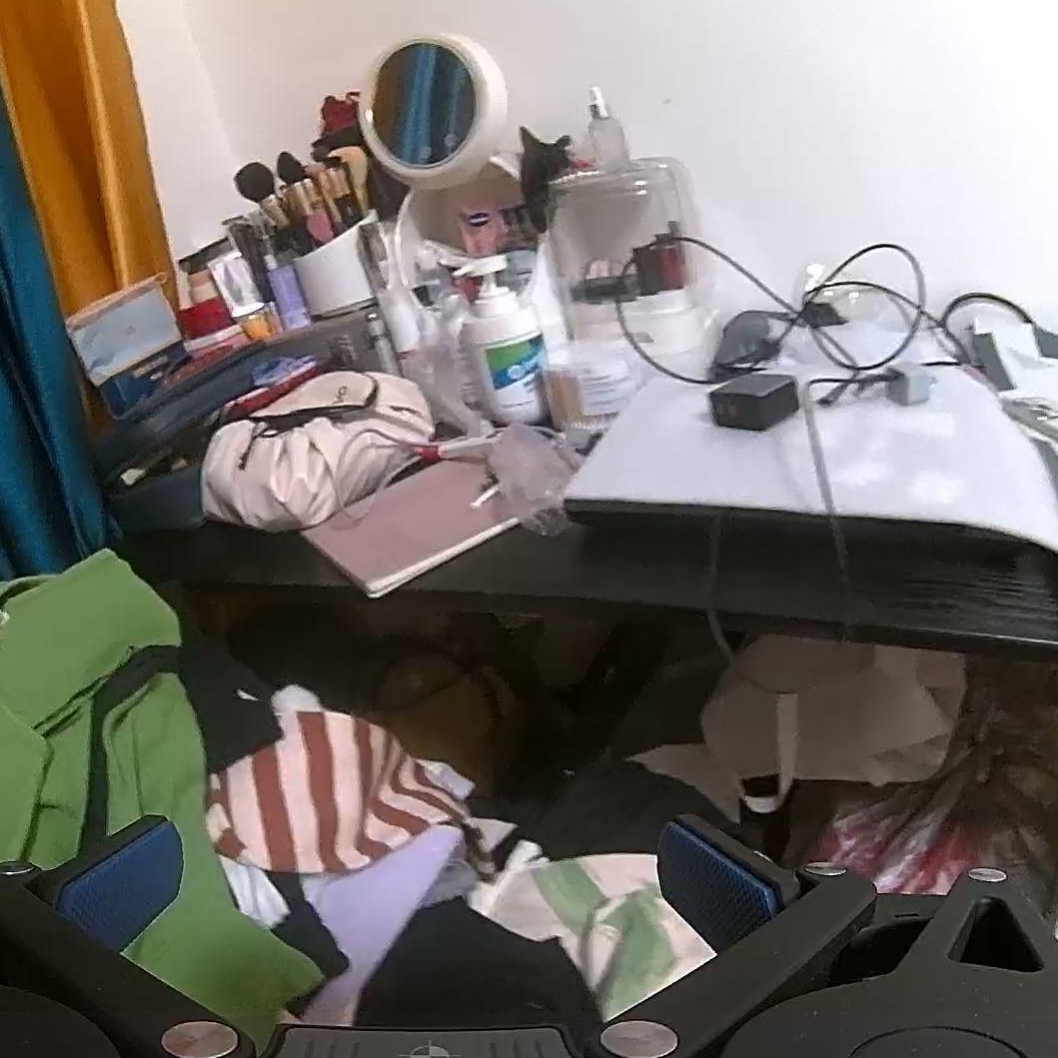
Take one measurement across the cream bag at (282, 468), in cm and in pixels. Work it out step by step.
Physical size: about 26.8 cm
Edges: (205, 511), (421, 393)
Size in the image = sqrt((421 - 205)^2 + (511 - 393)^2) = 246 px
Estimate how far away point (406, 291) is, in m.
0.86
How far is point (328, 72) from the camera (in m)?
0.86
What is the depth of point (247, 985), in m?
0.36
